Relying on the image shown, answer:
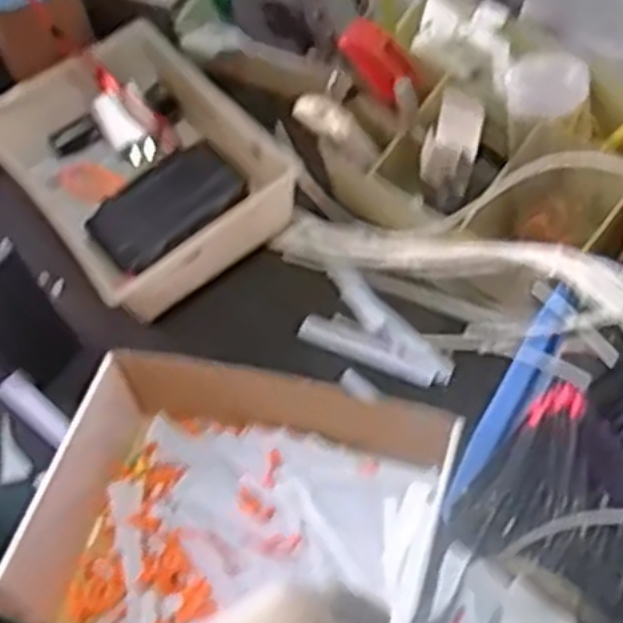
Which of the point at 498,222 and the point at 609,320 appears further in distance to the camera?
the point at 498,222

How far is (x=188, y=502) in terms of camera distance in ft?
2.064

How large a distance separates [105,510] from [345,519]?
0.545 ft

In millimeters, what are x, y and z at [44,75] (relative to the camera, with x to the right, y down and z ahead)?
(-224, -200, 842)

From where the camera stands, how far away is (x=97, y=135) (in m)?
0.861

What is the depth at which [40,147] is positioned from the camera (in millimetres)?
849

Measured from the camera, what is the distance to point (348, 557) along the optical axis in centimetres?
60.7

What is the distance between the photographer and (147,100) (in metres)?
0.869

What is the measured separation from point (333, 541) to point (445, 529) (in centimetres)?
10.4

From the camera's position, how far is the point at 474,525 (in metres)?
0.524

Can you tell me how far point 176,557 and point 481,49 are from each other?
419 millimetres

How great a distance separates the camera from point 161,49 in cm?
86.0

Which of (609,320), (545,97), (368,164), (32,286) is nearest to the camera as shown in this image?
(609,320)

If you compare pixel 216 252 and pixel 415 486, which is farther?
pixel 216 252

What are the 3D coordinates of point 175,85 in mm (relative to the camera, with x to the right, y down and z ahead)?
(-119, -199, 865)

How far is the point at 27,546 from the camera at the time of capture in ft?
1.938

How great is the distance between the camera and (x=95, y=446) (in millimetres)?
646

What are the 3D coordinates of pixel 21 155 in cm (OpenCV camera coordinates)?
(-24.4, -13.3, 84.5)

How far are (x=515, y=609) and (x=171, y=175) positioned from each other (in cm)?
49.8

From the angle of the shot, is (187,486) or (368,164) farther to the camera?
(368,164)

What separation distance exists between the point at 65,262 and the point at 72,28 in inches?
8.19

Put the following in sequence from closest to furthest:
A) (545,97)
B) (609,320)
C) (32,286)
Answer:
(609,320)
(545,97)
(32,286)
